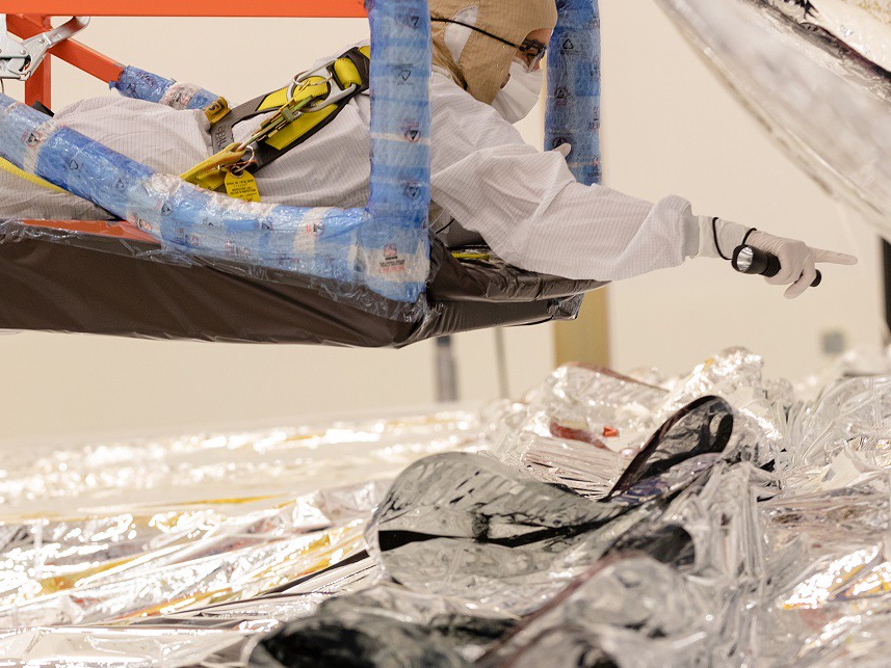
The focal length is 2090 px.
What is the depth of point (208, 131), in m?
3.314
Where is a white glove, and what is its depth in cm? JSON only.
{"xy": [770, 244], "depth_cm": 298.8}
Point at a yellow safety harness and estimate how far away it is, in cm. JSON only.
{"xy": [266, 138], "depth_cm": 312.3}
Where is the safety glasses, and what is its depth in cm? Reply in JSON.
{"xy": [521, 49], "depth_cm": 331.1}
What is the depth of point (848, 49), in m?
2.688
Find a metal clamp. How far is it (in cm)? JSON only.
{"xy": [26, 49], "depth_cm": 321.3}
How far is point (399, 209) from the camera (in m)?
2.890
